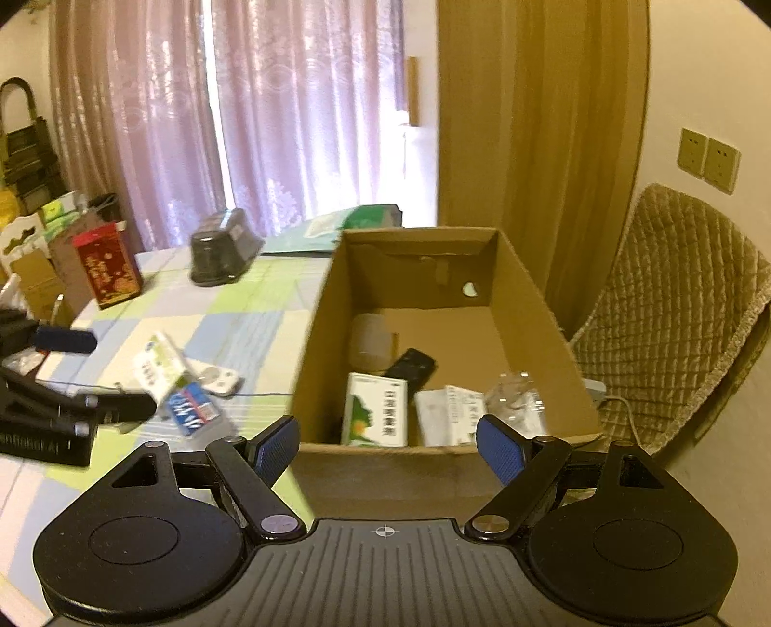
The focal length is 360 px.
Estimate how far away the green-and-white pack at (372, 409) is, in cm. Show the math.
Real span: about 5.9 cm
Edges: (344, 408), (407, 412)
Span in pixels = sqrt((407 - 344)^2 + (412 - 408)^2) = 63 px
Depth = focal length * real span / span in pixels = 360 * 5.9 / 63 = 33.7 cm
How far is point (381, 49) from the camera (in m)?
1.082
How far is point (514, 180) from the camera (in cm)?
68.5
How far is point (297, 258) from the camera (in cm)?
67.2
